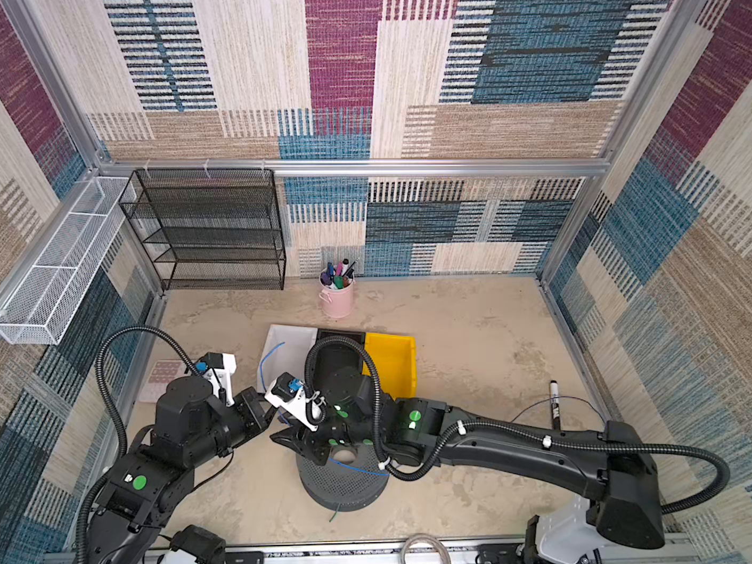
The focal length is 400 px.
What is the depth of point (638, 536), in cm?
44.2
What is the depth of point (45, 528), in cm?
76.5
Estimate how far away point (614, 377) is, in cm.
98.9
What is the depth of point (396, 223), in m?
1.140
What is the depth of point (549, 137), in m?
0.950
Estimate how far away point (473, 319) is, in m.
1.140
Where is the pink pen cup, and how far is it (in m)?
(336, 303), 1.095 m
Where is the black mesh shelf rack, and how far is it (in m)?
(204, 229), 1.128 m
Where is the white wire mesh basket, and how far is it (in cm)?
(40, 311), 71.2 cm
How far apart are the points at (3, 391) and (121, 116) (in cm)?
60.6
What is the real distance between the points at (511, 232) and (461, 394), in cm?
51.6
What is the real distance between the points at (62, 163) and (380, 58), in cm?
69.9
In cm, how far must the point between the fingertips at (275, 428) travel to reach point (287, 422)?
2.3
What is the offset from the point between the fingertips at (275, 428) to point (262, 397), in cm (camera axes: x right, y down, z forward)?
-0.6, -6.9, -8.2
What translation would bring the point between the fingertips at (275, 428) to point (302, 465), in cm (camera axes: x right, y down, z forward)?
3.5, 10.7, 12.5
